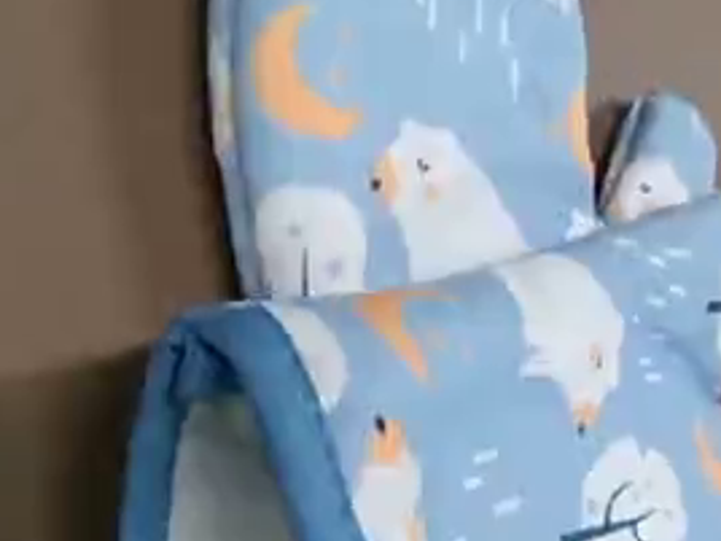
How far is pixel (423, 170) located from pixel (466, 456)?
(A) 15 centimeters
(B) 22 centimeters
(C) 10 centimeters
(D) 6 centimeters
D
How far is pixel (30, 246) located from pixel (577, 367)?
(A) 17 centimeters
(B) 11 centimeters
B
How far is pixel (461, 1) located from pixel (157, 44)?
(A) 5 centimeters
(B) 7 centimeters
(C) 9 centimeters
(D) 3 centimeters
B
